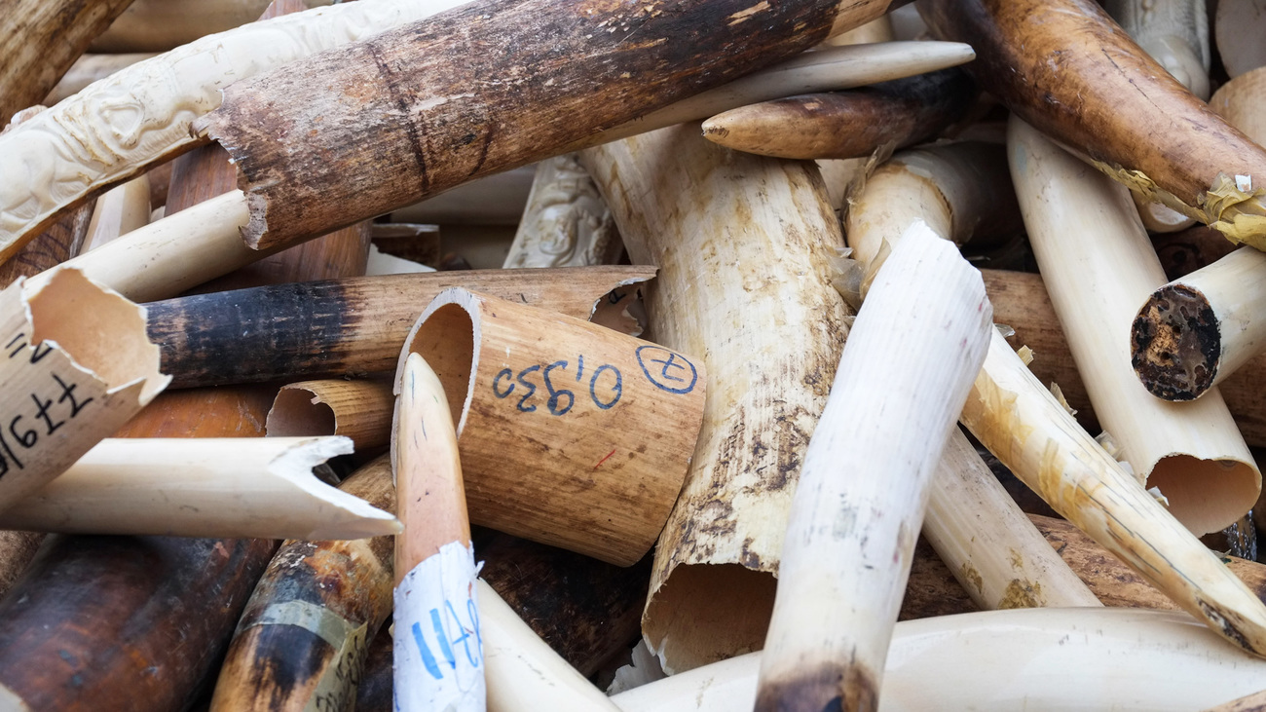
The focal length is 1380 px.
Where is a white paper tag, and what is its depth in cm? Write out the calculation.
Location: (439, 636)
Opposite edges: (437, 711), (442, 546)
Size in the image = √((442 - 437)² + (711 - 546)²) = 165 px
True size ≈ 8.0 cm
Depth = focal length · true size / size in the image = 1380 · 8.0 / 165 = 66.9 cm
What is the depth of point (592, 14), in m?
0.862
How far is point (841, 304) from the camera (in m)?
0.902
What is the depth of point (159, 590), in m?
0.711
